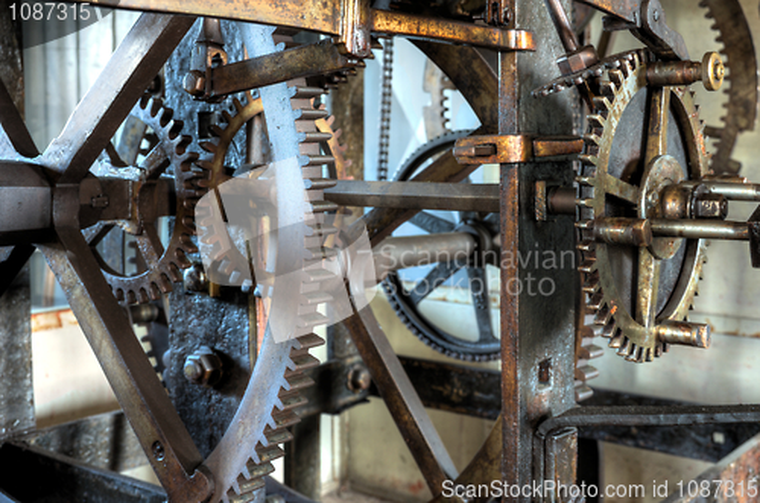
Would you say the gear spoke located at (x=114, y=94) or the metal shaft located at (x=701, y=230) is farther from the camera? Use a full sentence.
Out of the gear spoke located at (x=114, y=94) and the metal shaft located at (x=701, y=230), the one further from the camera is the gear spoke.

depth of the horizontal metal beam located at (x=415, y=195)
[meters] Use a full sentence.
From where the picture was taken, the horizontal metal beam located at (x=415, y=195) is about 1.279 metres away.

The large gear located at (x=633, y=198) and the horizontal metal beam located at (x=415, y=195): distance in meters? Use a full sentence.
The horizontal metal beam located at (x=415, y=195) lies at a distance from the large gear located at (x=633, y=198) of about 0.326 metres.

What does the circular gear rim located at (x=595, y=208) measure lengthwise in meters? Use a full sentence.
The span of the circular gear rim located at (x=595, y=208) along its longest direction is 0.265 metres.

